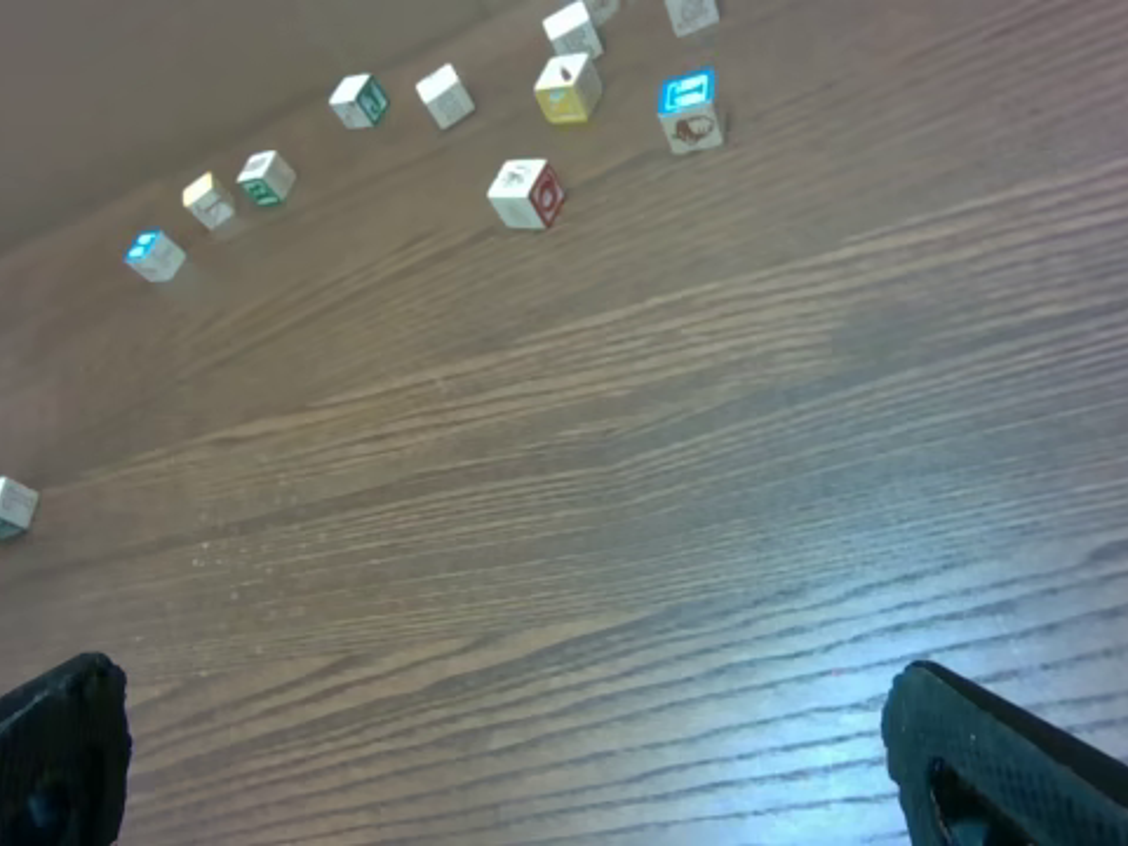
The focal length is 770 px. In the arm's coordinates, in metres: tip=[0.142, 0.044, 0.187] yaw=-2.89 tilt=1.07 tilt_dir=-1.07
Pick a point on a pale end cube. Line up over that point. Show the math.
Pale end cube: pixel (527, 196)
Where the gripper would land: (777, 837)
Offset right in the image ~ -0.081 m
Offset up in the image ~ 0.327 m
Image right, in the arm's axes = (cos(yaw), sin(yaw)) = (cos(-2.89), sin(-2.89)) = (-0.969, -0.249)
Image up, in the arm's axes = (-sin(yaw), cos(yaw)) = (0.249, -0.969)
Move = offset right * image right + offset up * image up = -0.081 * (-0.969, -0.249) + 0.327 * (0.249, -0.969) = (0.160, -0.297) m
Goal = tip + move = (0.142, 0.044) + (0.160, -0.297) = (0.302, -0.253) m
Length of the move = sqrt(0.160**2 + (-0.297)**2) = 0.337 m
Lined up before the move (within 0.02 m)? 0.337 >= 0.02, so no
